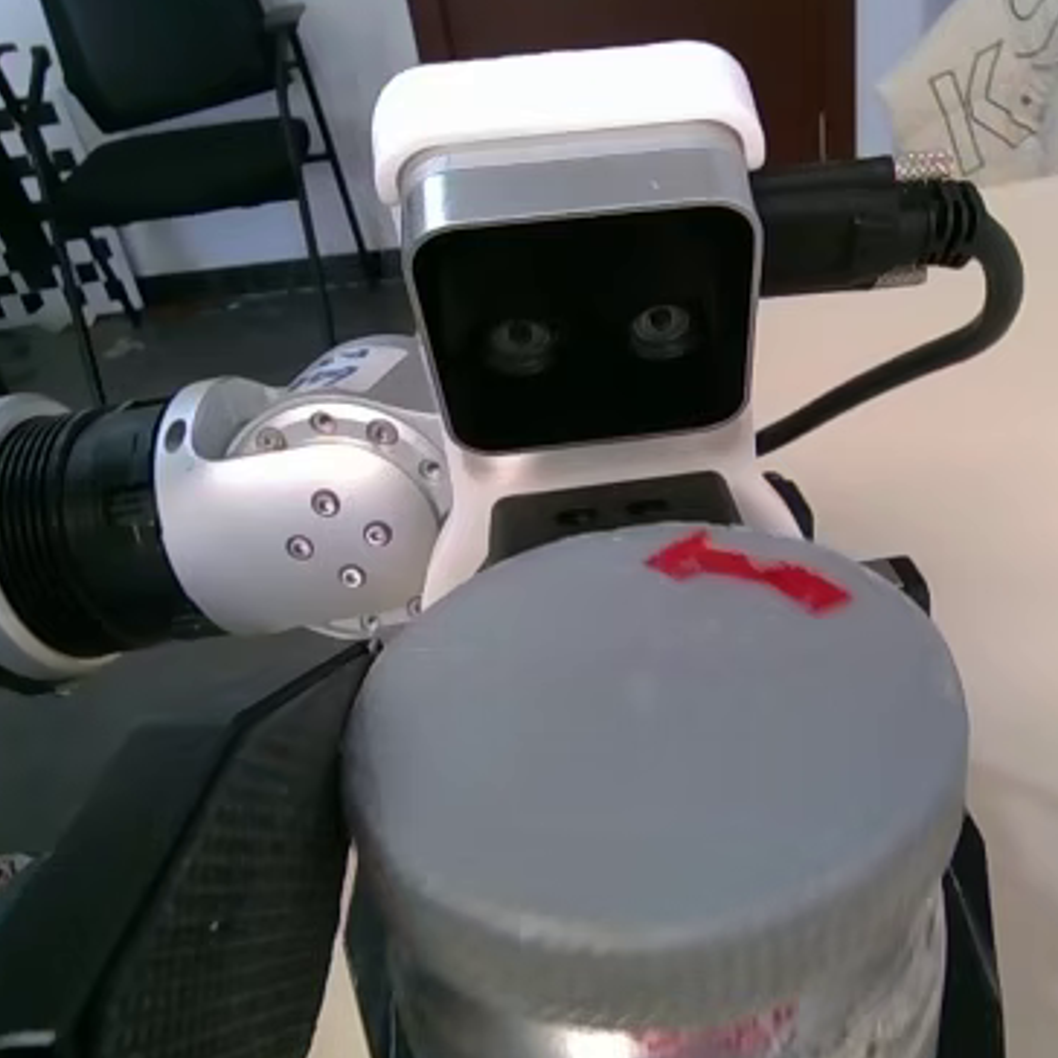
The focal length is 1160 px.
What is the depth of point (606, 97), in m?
0.136
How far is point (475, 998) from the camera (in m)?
0.081
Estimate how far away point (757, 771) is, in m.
0.083
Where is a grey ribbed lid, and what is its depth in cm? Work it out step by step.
Position in the image: (643, 797)
Edge pixels: (347, 776), (963, 776)
Span in the image = 963 - 347 = 616 px
Physical span ≈ 4.6 cm
Depth = focal length · physical span / span in the image = 1160 · 4.6 / 616 = 8.7 cm
